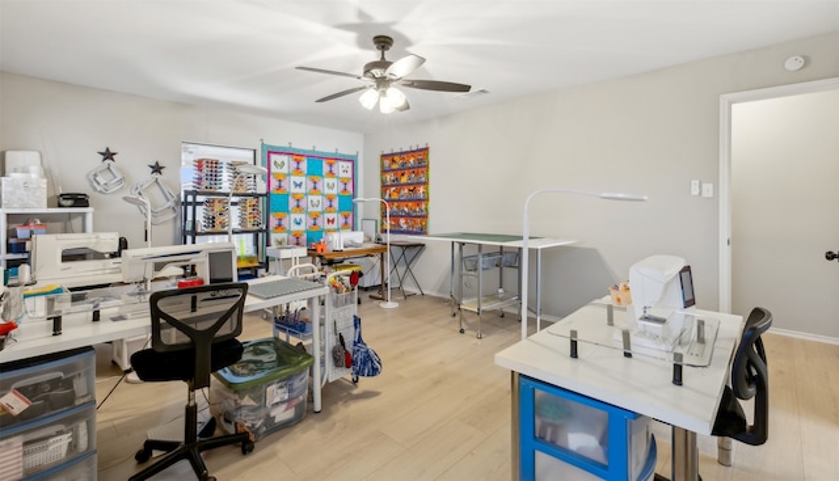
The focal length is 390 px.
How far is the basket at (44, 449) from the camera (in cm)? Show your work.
Edge pixels: (23, 460), (71, 443)
Real size: about 19.3 cm
Size in pixels = sqrt((71 - 23)^2 + (460 - 443)^2) = 51 px
Depth = focal length * real size / size in pixels = 390 * 19.3 / 51 = 147.6 cm
